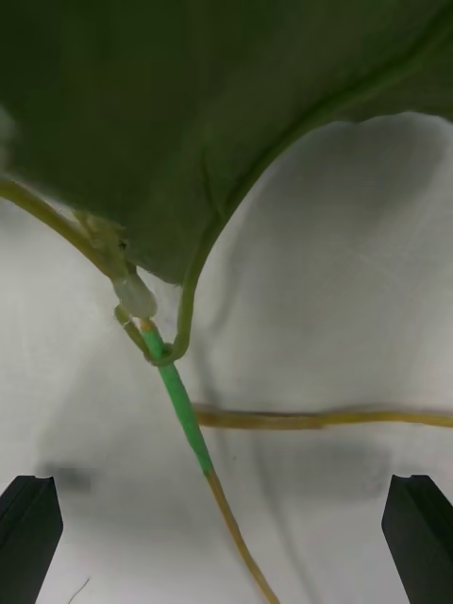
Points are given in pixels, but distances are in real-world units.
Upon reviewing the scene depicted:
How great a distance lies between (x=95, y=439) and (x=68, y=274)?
0.161 ft

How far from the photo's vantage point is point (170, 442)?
0.105m

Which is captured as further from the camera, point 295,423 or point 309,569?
point 309,569

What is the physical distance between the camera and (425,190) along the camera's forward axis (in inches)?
3.17

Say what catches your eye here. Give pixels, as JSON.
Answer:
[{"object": "big leaf", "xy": [188, 123]}]

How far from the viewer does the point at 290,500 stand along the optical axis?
0.115 meters

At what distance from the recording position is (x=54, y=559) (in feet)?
0.405

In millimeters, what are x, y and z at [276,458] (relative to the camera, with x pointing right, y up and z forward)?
(15, -46, 108)

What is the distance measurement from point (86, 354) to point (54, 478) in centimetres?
4.5

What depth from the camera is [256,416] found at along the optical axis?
0.103 m

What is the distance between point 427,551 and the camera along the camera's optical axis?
0.271 ft

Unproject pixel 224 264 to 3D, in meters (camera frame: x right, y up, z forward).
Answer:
(0.000, 0.009, 0.086)

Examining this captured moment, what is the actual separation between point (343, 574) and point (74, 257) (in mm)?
140

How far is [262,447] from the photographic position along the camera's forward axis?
10.7 cm

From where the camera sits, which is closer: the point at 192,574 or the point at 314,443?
the point at 314,443

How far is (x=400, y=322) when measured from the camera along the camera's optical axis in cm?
9.3

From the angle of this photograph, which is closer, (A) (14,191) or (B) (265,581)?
(A) (14,191)

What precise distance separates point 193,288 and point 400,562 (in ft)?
0.289
